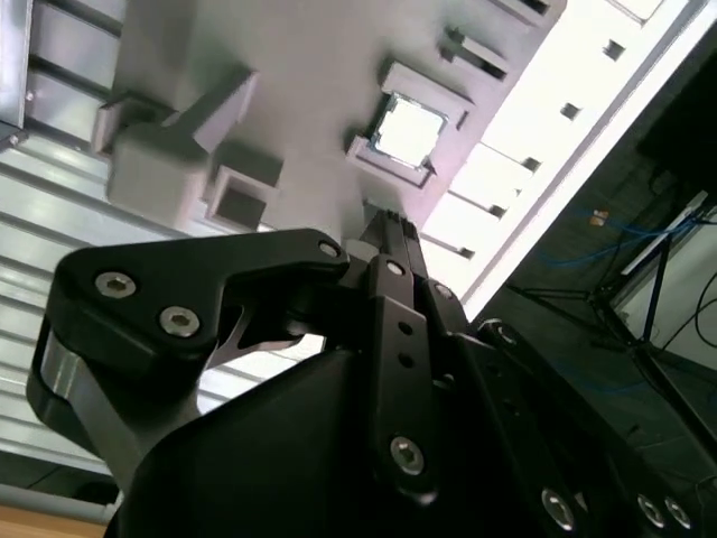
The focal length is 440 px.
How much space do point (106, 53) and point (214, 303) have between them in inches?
9.93

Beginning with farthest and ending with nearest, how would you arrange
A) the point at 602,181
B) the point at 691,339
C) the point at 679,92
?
the point at 691,339
the point at 602,181
the point at 679,92

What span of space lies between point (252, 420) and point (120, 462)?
2.2cm

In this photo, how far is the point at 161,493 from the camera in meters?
0.052

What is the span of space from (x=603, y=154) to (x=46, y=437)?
1.897 ft

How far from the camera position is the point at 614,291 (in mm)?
1282

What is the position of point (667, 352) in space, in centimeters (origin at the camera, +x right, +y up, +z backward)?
(100.3, -27.9, -142.1)

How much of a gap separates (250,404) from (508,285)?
4.588 ft

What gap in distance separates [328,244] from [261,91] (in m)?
0.184

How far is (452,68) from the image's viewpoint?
26.0 centimetres

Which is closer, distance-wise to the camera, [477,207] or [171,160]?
[171,160]

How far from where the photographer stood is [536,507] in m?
0.064

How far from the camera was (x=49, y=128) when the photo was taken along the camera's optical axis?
11.11 inches

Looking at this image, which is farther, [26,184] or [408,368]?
[26,184]

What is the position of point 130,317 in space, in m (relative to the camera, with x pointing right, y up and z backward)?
(-0.036, -0.008, -0.070)

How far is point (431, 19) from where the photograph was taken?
24.7cm

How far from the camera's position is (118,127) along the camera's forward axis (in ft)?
0.834

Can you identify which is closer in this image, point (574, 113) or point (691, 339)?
point (574, 113)

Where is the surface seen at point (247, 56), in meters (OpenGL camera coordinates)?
(-0.064, 0.122, -0.256)

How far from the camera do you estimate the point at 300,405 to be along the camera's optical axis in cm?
7.3

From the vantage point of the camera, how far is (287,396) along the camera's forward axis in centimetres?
7.3

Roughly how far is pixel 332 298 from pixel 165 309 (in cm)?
4.4

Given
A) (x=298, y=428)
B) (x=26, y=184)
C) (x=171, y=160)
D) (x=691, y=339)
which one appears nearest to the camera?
(x=298, y=428)
